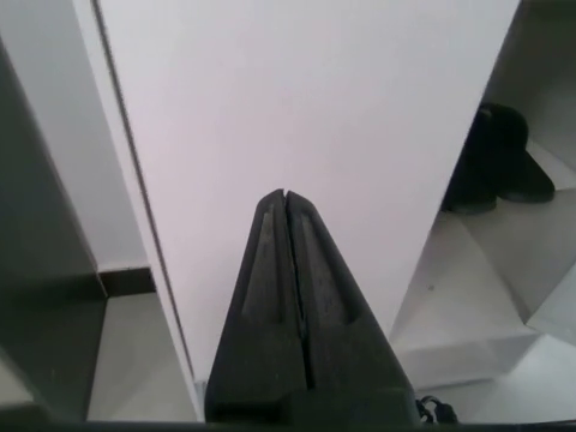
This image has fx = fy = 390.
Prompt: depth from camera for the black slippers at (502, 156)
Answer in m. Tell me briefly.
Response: The black slippers at (502, 156) appears at a camera distance of 0.507 metres.

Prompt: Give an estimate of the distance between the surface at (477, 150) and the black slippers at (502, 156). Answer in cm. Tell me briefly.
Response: The Euclidean distance from the surface at (477, 150) to the black slippers at (502, 156) measures 2.9 centimetres.

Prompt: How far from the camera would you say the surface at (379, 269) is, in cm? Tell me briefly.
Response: The surface at (379, 269) lies at roughly 41.7 centimetres from the camera.

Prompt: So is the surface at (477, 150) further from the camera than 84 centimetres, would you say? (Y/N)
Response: N

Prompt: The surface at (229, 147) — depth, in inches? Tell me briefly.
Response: The surface at (229, 147) lies at roughly 11.3 inches from the camera.

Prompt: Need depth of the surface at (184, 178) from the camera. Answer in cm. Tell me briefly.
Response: The depth of the surface at (184, 178) is 29.9 centimetres.

